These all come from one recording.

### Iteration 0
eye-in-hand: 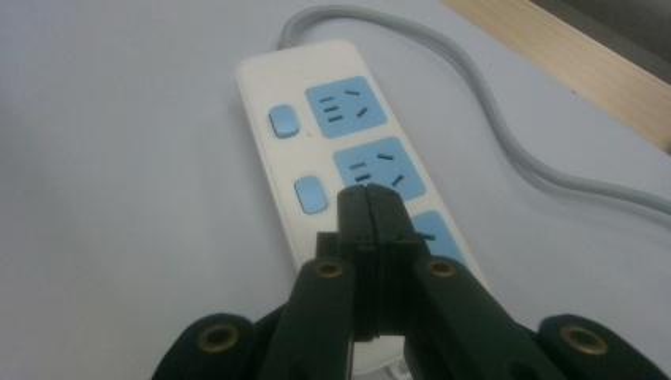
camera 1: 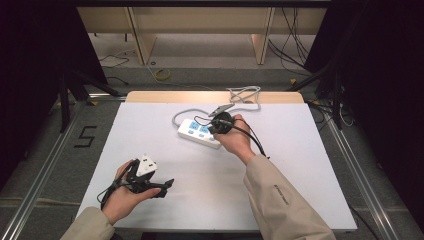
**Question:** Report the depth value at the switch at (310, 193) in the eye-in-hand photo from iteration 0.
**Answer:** The switch at (310, 193) in the eye-in-hand photo from iteration 0 sits about 15.4 cm away.

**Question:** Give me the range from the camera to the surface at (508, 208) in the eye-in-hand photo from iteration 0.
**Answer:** Its depth is about 19.0 cm.


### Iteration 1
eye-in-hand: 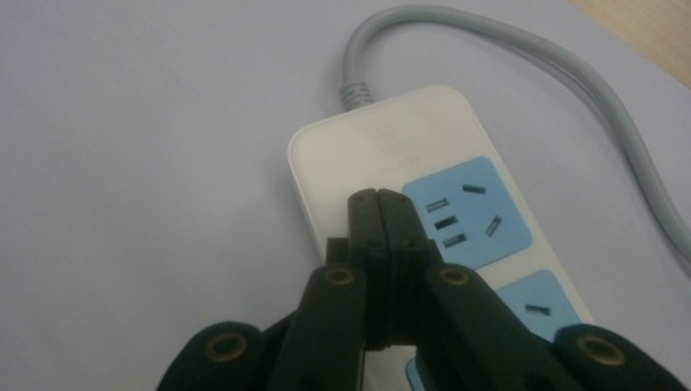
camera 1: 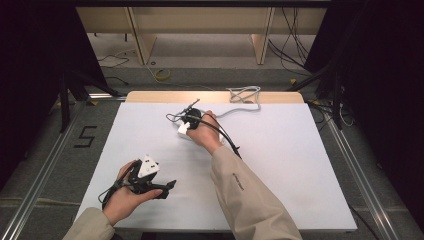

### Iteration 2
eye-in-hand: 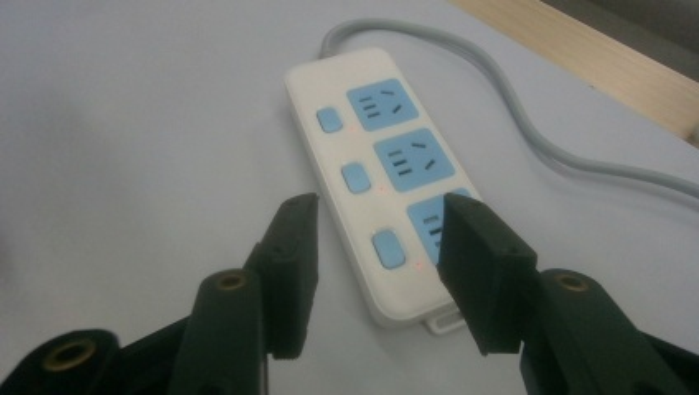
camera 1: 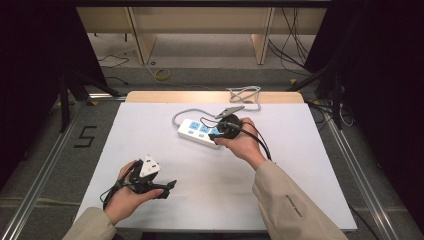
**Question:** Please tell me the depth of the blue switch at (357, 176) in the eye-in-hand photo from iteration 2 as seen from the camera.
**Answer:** I'd estimate 18.7 cm.

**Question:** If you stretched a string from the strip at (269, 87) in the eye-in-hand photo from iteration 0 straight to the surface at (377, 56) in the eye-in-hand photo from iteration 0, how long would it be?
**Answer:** 9.4 cm

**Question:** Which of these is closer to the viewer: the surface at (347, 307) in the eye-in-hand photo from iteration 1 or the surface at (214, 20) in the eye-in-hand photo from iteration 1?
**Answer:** The surface at (347, 307) in the eye-in-hand photo from iteration 1 is closer to the camera.

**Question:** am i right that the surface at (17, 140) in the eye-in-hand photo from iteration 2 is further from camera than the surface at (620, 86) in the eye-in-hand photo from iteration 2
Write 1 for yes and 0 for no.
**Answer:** 0

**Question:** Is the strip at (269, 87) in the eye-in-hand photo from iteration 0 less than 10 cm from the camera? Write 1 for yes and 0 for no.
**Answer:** 0

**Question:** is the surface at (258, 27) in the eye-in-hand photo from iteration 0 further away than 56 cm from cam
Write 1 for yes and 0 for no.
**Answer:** 0

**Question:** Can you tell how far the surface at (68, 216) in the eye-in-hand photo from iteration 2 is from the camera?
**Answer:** Approximately 20.7 cm.

